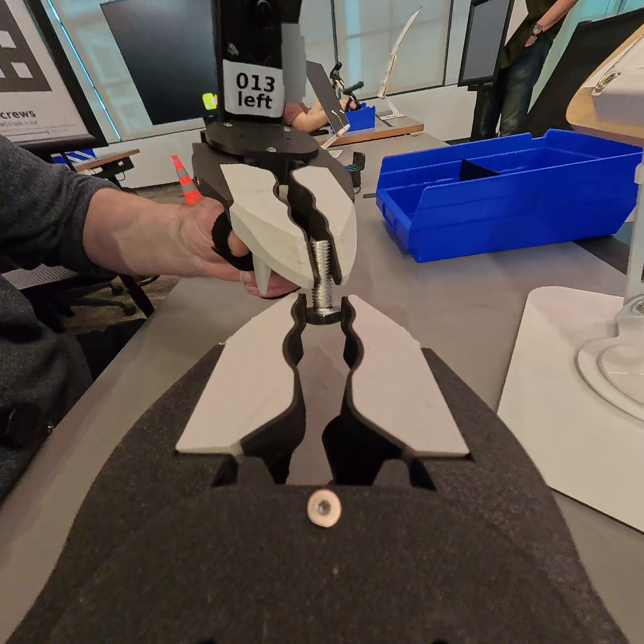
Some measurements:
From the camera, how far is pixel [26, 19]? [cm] 45.7
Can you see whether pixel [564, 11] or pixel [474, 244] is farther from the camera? pixel [564, 11]
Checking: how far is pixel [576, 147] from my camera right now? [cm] 40.9
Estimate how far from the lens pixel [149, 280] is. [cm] 205.2
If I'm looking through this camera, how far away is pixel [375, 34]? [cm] 368.0
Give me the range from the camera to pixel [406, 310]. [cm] 30.5
